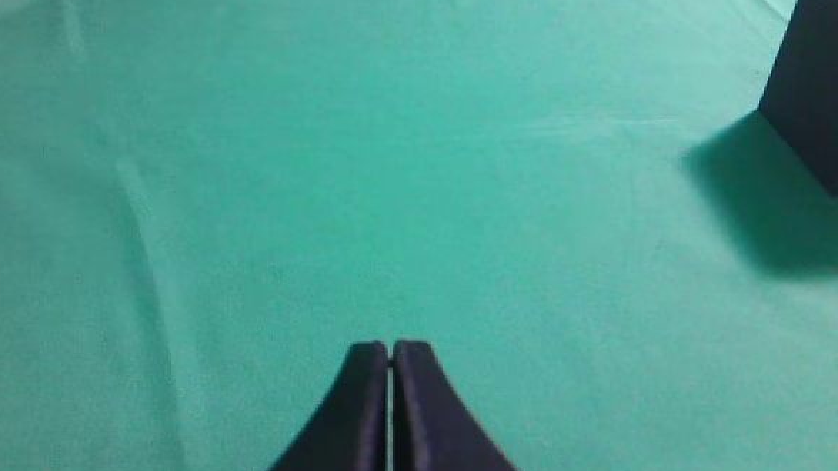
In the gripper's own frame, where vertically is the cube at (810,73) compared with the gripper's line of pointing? Up: 13 millimetres
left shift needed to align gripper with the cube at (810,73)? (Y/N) N
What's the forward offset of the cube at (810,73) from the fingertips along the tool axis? Approx. 248 millimetres
